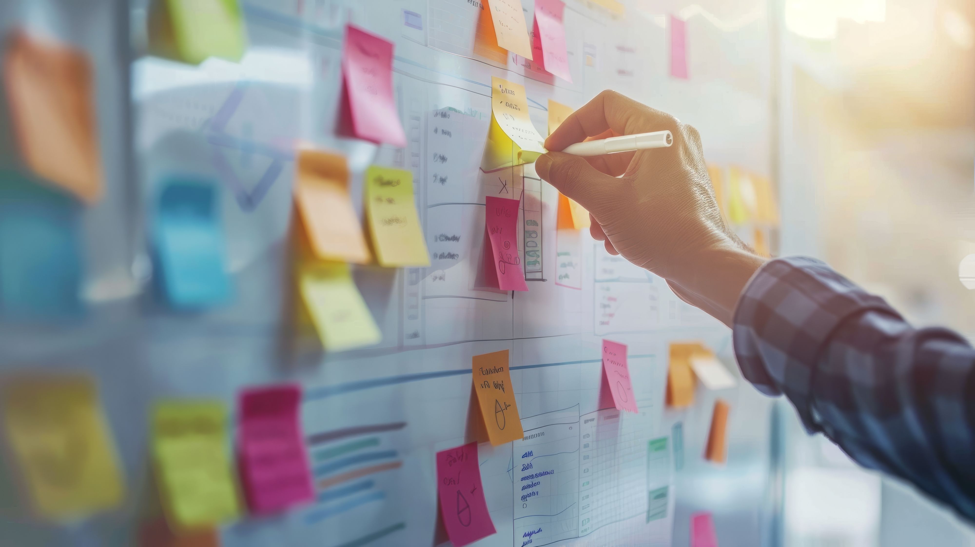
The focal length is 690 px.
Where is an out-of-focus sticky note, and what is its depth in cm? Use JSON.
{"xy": [273, 449], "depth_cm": 42.0}
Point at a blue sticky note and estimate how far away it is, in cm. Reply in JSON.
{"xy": [191, 245], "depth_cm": 38.6}
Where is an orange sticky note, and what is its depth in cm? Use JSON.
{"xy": [329, 207], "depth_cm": 45.0}
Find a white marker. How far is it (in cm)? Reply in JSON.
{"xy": [622, 144], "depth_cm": 52.1}
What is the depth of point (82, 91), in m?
0.353
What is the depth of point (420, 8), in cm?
51.2
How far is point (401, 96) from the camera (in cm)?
50.0
